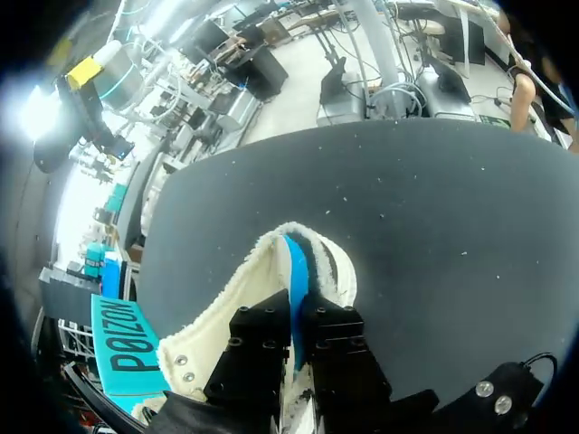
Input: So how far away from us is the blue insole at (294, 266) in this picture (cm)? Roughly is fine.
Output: 11cm
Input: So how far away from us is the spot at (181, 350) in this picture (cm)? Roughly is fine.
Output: 8cm
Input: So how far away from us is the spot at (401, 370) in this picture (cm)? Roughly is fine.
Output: 9cm
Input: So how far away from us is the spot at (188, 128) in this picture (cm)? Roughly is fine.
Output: 240cm
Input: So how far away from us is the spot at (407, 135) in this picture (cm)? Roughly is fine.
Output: 15cm
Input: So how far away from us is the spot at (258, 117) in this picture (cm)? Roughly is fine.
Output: 173cm
